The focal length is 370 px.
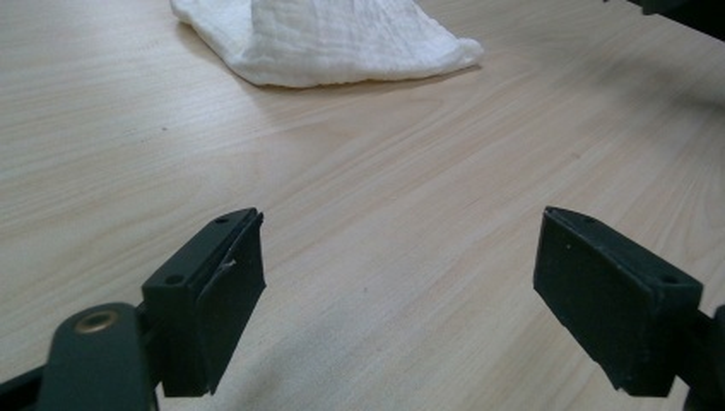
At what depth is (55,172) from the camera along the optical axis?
0.165 m

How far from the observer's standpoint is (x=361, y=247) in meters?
0.164

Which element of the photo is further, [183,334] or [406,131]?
[406,131]

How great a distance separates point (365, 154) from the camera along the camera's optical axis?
0.669 ft

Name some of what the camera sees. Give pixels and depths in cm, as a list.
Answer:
- cloth [329, 38]: 22.3 cm

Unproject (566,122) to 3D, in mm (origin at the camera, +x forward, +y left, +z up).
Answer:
(260, -146, 58)

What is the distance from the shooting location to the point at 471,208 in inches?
7.50

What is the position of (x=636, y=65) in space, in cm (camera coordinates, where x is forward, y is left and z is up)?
(34.9, -26.3, 13.2)

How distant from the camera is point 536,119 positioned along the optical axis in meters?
0.256

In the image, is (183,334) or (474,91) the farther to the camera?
(474,91)

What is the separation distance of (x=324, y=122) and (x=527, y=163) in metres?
0.124

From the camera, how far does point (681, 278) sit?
0.063 metres

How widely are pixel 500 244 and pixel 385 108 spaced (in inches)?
4.39

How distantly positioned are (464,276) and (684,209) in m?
0.159

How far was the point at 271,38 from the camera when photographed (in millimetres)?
218

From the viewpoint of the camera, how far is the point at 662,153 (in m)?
0.254

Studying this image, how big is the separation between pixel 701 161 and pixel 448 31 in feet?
0.669

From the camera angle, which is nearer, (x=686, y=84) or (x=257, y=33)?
(x=257, y=33)
